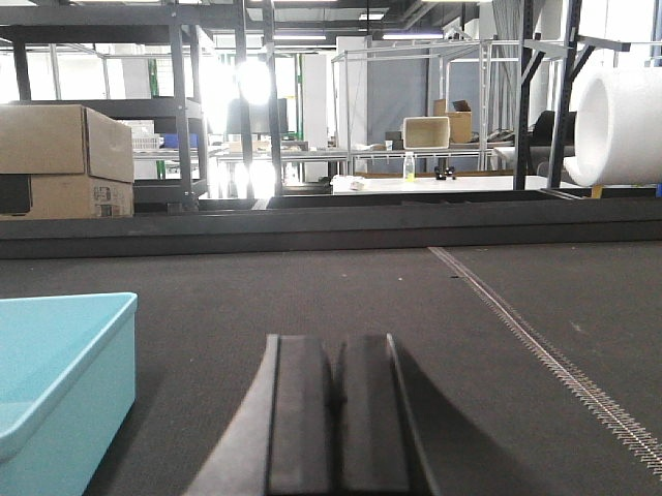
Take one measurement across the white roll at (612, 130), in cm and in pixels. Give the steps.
Physical size ≈ 26.3 cm
Edges: (612, 68), (612, 184)
Apparent size = 184 - 68 = 116 px
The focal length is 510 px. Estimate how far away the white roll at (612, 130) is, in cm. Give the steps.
Distance from the camera = focal length · physical size / apparent size = 510 · 26.3 / 116 = 115.6 cm
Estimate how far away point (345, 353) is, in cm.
10.2
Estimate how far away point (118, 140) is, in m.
1.11
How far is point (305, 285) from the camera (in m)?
0.79
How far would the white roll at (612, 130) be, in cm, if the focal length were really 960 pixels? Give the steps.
Distance from the camera = focal length · physical size / apparent size = 960 · 26.3 / 116 = 217.7 cm
